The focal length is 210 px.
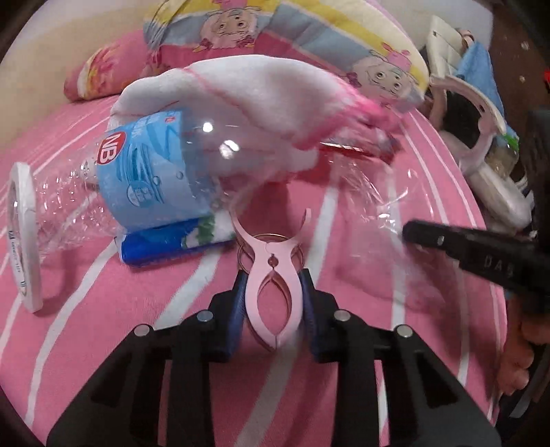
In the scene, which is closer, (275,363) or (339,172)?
(275,363)

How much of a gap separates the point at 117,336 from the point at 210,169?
4.15 inches

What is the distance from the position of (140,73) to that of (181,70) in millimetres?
488

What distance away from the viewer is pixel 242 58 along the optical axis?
0.07 m

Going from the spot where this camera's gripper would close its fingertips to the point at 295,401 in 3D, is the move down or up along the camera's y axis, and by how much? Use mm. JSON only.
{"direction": "down", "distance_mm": 52}

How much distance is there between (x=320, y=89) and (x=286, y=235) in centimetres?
9.6

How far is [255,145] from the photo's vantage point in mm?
97

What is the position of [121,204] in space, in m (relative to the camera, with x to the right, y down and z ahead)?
(-0.068, -0.009, 0.077)

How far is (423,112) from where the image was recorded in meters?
0.69

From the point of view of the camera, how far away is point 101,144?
0.231 ft

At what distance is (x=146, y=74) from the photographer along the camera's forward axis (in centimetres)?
34.2

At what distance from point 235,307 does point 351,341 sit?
0.05 metres

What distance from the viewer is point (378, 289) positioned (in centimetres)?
12.2

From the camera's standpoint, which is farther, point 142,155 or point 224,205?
point 224,205

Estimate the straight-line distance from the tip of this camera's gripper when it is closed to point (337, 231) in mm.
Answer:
59

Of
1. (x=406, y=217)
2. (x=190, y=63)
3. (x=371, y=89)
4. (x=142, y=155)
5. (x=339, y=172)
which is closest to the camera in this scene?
(x=142, y=155)

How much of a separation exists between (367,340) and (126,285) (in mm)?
129

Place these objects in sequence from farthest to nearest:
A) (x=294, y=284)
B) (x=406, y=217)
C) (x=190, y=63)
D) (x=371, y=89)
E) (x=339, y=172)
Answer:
(x=190, y=63) > (x=371, y=89) > (x=339, y=172) > (x=406, y=217) > (x=294, y=284)

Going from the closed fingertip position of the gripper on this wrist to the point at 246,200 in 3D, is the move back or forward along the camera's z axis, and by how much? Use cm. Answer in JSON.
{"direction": "forward", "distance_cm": 2.3}

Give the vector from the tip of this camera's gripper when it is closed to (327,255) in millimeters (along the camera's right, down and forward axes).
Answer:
(35, -14, 4)

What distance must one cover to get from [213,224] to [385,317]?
120 millimetres

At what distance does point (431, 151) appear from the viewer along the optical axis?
11.82 inches

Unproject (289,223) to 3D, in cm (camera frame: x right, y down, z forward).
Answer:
(1.1, -0.1, 15.0)

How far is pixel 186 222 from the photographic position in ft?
0.37

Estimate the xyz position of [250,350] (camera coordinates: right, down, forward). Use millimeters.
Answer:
(-11, 63, 92)

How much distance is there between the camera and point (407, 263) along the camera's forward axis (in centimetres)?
13.6
